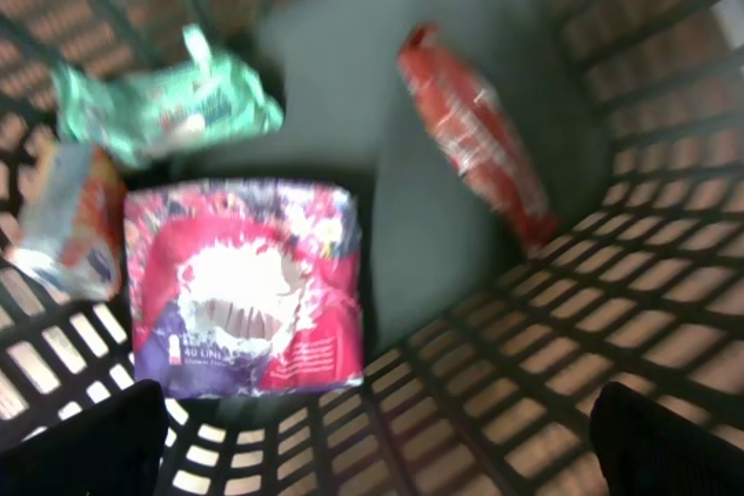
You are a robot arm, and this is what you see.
**Suppose the right side of the image were blacked out. Would the packet located at (64, 252) be hidden?**
No.

**As the camera sees it, are both 'the gripper isn't left of the packet located at (64, 252)' and 'the packet located at (64, 252) isn't right of the gripper' true?**
Yes.

